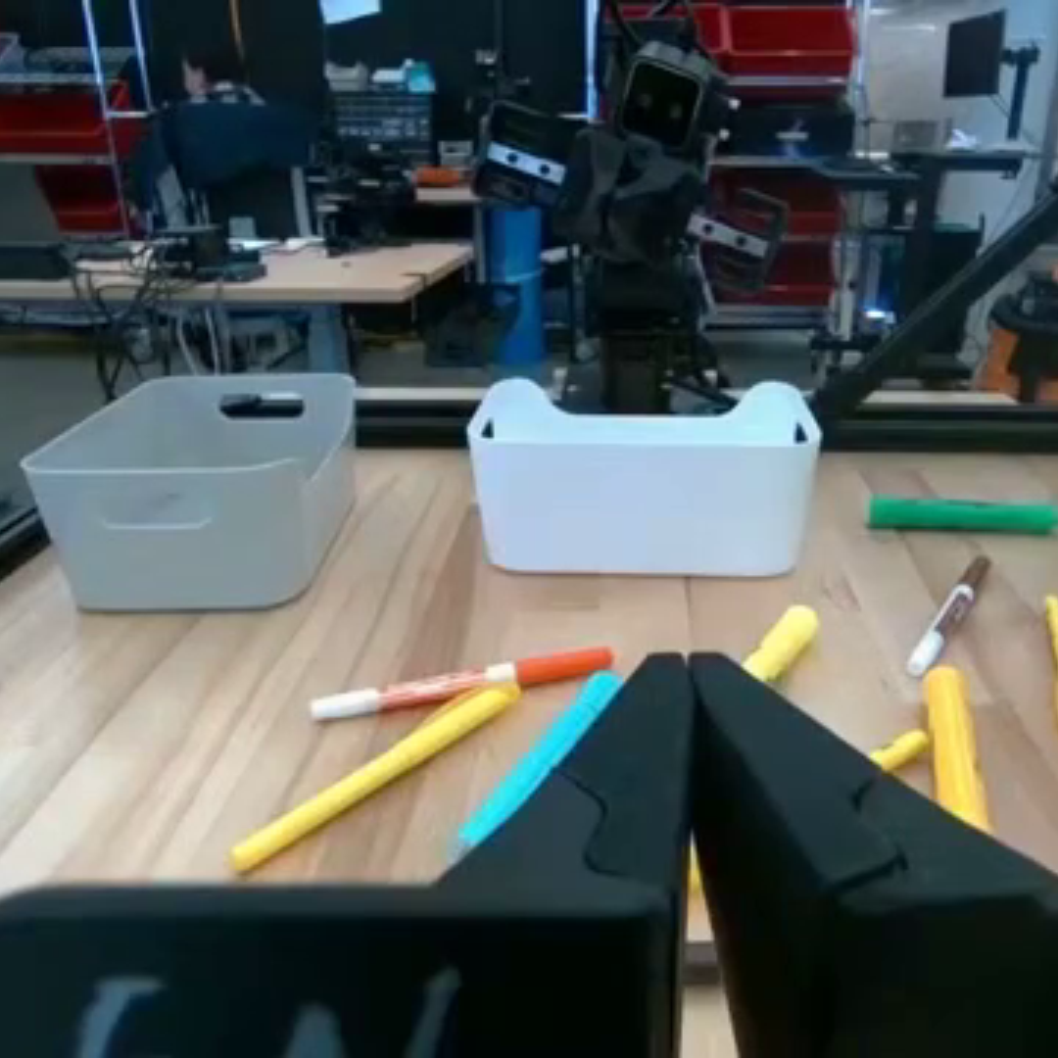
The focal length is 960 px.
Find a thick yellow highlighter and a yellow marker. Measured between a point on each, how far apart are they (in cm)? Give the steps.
Thick yellow highlighter: at (947, 709), depth ≈ 39.2 cm
Yellow marker: at (477, 706), depth ≈ 40.7 cm
Difference across the image ≈ 19.6 cm
Depth difference = 40.7 - 39.2 = 1.5 cm
Distance = √(difference across the image² + depth difference²) = √(19.6² + 1.5²) = 19.7 cm
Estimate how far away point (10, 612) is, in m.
0.508
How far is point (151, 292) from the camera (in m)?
1.925
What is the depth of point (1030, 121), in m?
4.173
